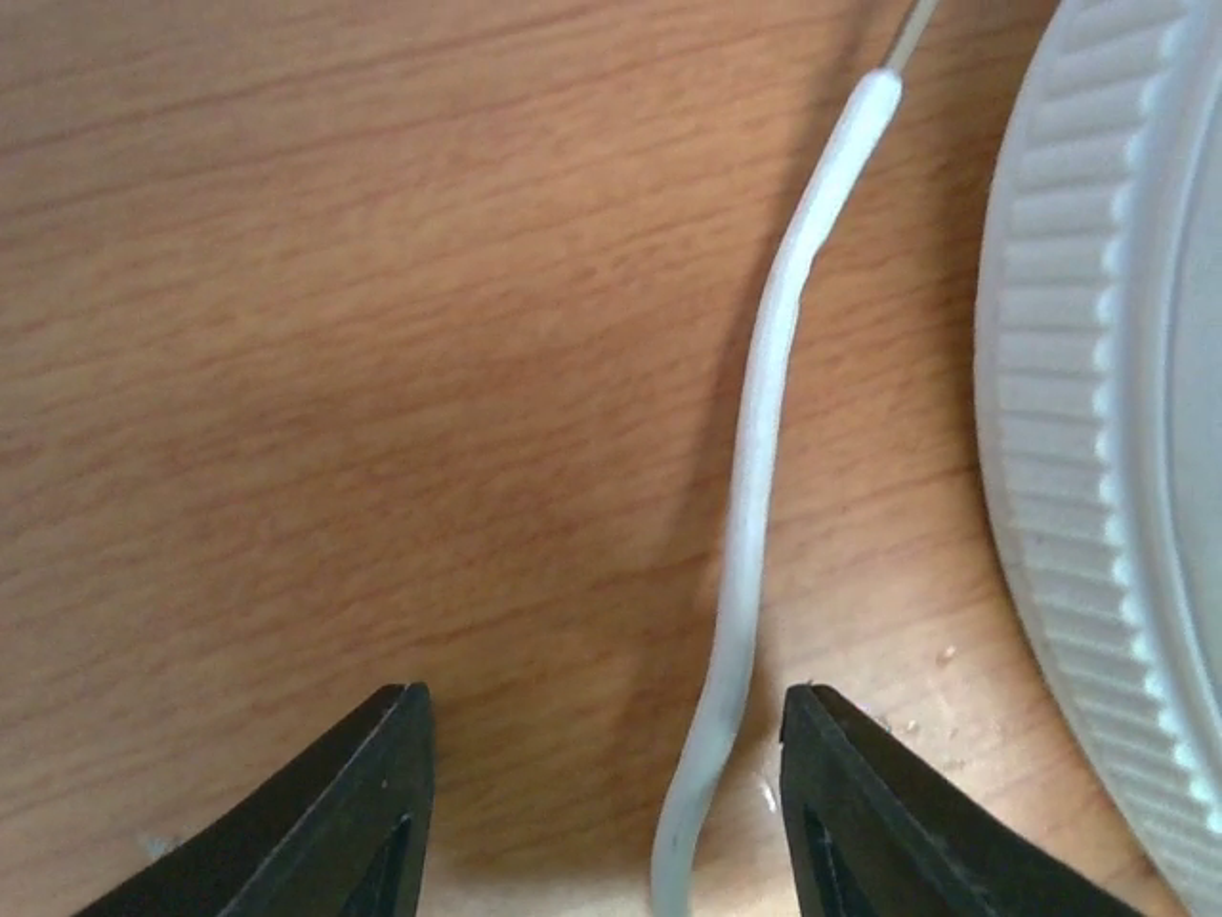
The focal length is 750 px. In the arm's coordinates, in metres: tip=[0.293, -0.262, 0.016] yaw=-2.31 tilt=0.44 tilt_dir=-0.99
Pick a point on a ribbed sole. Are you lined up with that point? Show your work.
Ribbed sole: pixel (1108, 478)
Spot straight below the gripper: (604, 716)
Error right in the image ≈ 0.055 m
Error up in the image ≈ 0.032 m
Image right, in the arm's axes = (cos(yaw), sin(yaw)) = (cos(-2.31), sin(-2.31)) = (-0.674, -0.739)
Image up, in the arm's axes = (-sin(yaw), cos(yaw)) = (0.739, -0.674)
Move = error right · image right + error up · image up = 0.055 · (-0.674, -0.739) + 0.032 · (0.739, -0.674) = (-0.013, -0.062) m
Target = tip + move = (0.293, -0.262) + (-0.013, -0.062) = (0.280, -0.324) m
Distance to move = √((-0.013)² + (-0.062)²) = 0.063 m
Lined up (within 0.02 m)? 0.063 ≥ 0.02, so no
